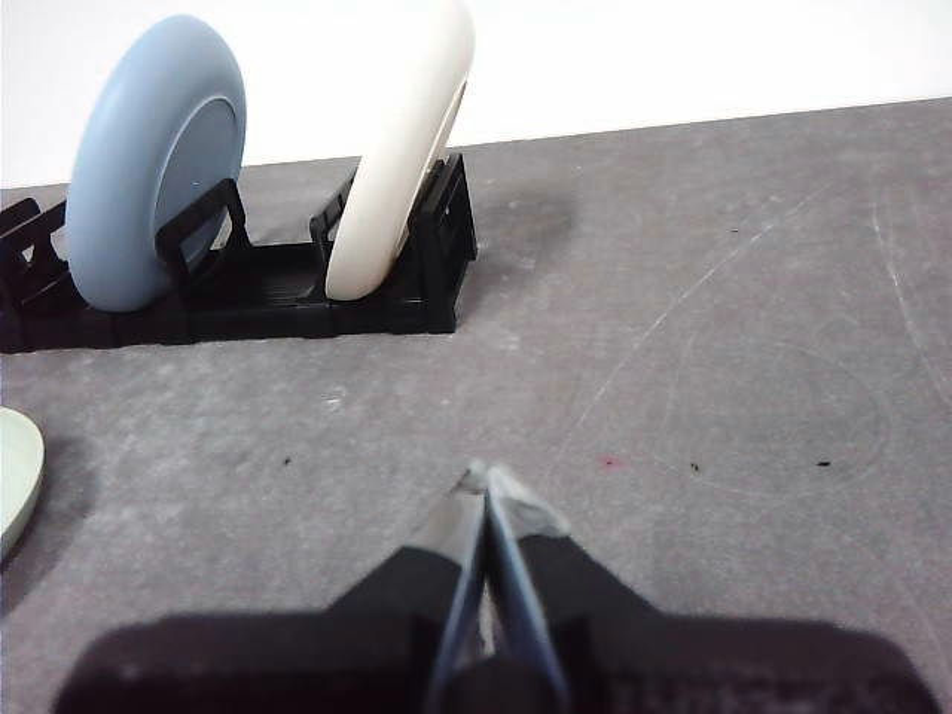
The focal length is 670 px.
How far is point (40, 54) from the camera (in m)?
0.754
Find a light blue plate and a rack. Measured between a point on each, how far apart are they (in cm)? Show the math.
Light blue plate: at (164, 137), depth ≈ 38.1 cm
Rack: at (249, 290), depth ≈ 49.4 cm
Offset across the image ≈ 7.6 cm
Depth offset = 49.4 − 38.1 = 11.3 cm
Distance = √(offset across the image² + depth offset²) = √(7.6² + 11.3²) = 13.6 cm
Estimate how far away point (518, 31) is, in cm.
68.6
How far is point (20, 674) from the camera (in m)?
0.251
